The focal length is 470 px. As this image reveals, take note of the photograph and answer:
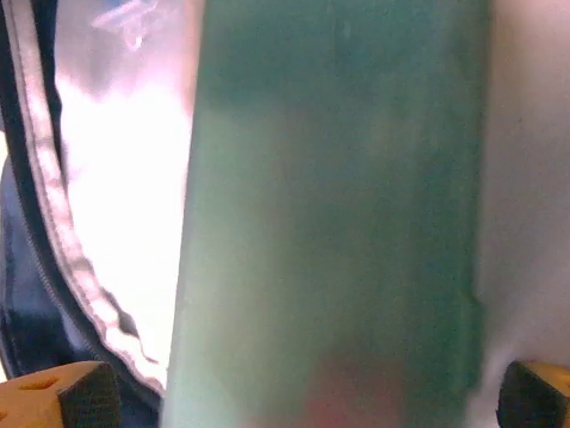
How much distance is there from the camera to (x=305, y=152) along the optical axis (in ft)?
0.308

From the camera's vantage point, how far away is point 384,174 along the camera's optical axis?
92 mm

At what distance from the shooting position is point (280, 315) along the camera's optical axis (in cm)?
9.0

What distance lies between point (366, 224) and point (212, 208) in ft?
0.103

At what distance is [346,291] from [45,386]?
0.055 m

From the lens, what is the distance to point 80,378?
84mm

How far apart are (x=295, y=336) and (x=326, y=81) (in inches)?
1.99

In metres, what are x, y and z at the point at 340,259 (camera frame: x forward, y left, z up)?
(0.090, -0.011, -0.009)

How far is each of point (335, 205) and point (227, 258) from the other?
2.4cm

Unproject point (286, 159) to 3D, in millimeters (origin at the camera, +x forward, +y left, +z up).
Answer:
(94, 0, 11)

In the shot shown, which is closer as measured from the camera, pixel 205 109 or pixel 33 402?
pixel 33 402

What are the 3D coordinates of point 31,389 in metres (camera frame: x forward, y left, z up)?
(0.081, 0.043, -0.030)

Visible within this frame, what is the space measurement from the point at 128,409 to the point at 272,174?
0.413 feet

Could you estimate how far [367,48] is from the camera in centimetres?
9.4

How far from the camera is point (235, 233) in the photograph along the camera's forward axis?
9.5 centimetres

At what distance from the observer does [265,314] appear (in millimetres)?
90

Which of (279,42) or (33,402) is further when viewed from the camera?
(279,42)

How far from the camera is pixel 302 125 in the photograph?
3.72 inches

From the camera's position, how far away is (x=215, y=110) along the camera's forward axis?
3.95 inches
